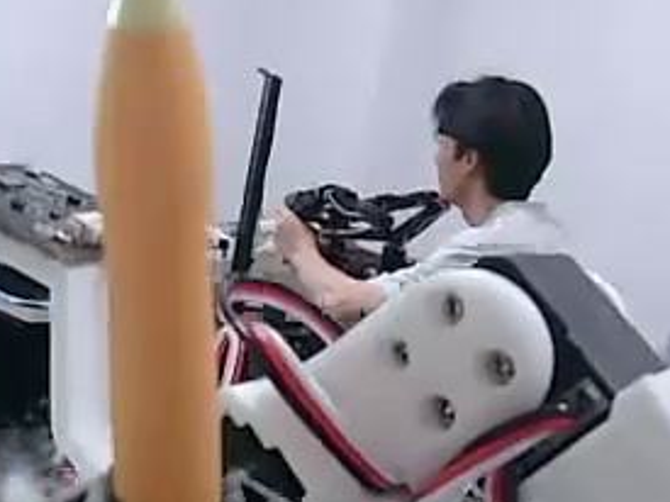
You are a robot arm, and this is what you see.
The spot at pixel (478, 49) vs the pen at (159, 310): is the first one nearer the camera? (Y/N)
N
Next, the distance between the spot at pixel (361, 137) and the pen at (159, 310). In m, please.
about 2.79 m
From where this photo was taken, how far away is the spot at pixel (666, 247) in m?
about 2.36 m
